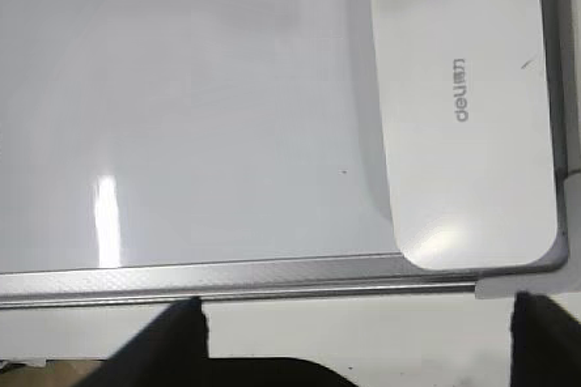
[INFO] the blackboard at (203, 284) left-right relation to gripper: left
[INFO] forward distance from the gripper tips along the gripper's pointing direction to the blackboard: 16.3 cm
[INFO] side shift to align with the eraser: right 4.5 cm
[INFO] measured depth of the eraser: 24.3 cm
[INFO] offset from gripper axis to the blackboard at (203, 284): left 6.9 cm, down 8.7 cm
